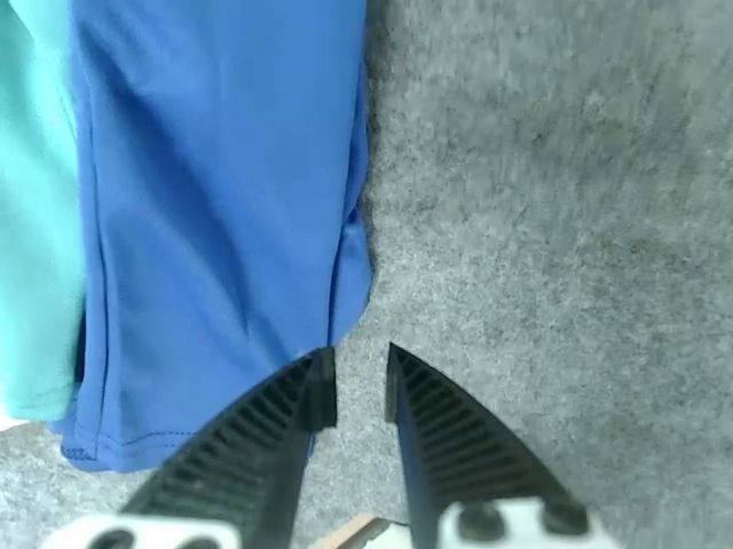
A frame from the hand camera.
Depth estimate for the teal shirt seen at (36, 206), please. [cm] It's 14.5 centimetres away.
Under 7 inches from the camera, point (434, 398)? Yes.
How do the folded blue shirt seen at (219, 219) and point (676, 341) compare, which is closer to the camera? The folded blue shirt seen at (219, 219) is nearer the lens.
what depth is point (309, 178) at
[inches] Roughly 6.7 inches from the viewpoint.
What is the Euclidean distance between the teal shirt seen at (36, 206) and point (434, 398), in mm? Straight line: 122 millimetres.
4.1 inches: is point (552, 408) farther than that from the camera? Yes.
